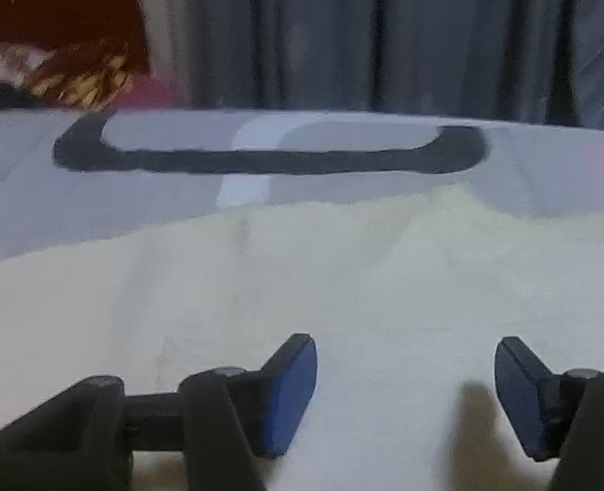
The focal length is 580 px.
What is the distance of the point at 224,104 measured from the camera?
123.2 cm

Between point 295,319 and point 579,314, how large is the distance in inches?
4.27

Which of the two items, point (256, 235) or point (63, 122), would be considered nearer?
point (256, 235)

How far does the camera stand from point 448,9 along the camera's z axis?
1.076 metres

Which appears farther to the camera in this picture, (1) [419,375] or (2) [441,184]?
(2) [441,184]

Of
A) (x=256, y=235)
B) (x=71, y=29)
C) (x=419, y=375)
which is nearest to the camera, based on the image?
(x=419, y=375)

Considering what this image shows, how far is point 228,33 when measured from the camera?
1141 millimetres

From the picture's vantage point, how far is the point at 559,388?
0.344 feet

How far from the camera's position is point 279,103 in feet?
3.879

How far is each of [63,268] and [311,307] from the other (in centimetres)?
11.2

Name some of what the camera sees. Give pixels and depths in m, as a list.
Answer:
- cream garment (500, 291): 0.217 m

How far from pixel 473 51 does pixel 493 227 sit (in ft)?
3.328

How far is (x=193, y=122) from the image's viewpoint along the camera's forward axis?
34.8 centimetres

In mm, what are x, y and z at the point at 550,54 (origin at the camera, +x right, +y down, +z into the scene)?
(512, -401, 1085)

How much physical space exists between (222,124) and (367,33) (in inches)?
33.55

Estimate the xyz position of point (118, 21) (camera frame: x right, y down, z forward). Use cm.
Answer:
(-41.9, -47.7, 116.3)

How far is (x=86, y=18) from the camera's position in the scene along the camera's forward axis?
116.1cm

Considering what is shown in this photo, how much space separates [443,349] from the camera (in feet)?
0.644
